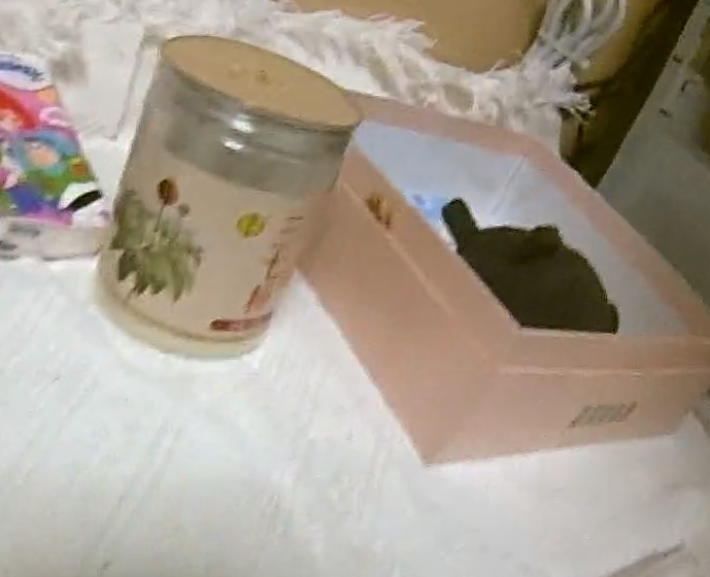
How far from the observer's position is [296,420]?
0.894 feet

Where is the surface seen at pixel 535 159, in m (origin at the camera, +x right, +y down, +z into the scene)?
(0.118, -0.086, 0.493)

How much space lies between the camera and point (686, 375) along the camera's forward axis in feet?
1.171

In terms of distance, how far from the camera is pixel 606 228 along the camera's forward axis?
44.9cm

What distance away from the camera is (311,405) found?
0.926 ft

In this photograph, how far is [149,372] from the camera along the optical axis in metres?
0.259

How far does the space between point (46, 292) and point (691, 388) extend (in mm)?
311

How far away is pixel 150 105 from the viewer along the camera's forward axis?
0.790 feet

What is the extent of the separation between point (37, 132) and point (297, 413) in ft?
0.519

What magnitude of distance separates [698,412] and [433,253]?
0.807 ft

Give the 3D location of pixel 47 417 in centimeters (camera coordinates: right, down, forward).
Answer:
(-9.4, 3.8, 22.3)

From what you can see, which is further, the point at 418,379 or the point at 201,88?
the point at 418,379

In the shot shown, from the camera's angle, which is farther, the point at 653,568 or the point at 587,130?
the point at 587,130

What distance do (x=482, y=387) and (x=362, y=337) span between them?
6.9 centimetres

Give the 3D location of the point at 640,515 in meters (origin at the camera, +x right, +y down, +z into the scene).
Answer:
(0.132, 0.095, 0.323)

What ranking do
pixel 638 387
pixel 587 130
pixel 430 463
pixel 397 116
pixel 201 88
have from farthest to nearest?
pixel 587 130 → pixel 397 116 → pixel 638 387 → pixel 430 463 → pixel 201 88

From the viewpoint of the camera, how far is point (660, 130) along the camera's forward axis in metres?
0.508

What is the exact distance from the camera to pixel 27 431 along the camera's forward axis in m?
0.215

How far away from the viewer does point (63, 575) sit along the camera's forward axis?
0.180 metres

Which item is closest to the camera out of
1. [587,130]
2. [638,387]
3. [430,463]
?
[430,463]

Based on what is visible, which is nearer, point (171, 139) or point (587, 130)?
point (171, 139)

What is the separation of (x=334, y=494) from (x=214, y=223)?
0.096m

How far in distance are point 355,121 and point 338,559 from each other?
14.0cm
